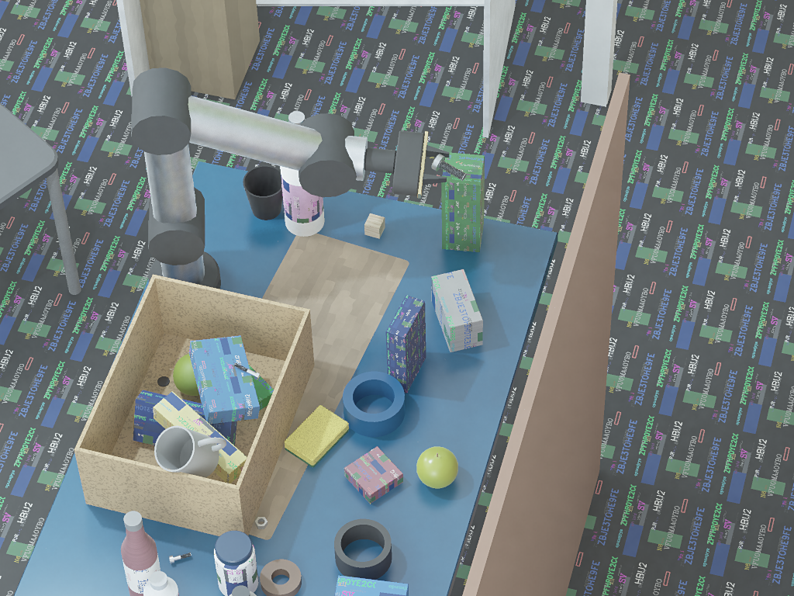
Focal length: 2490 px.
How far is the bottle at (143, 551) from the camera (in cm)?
401.2
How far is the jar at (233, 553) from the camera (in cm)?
438.1
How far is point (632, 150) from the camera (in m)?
5.97
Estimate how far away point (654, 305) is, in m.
5.69
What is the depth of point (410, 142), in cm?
449.4
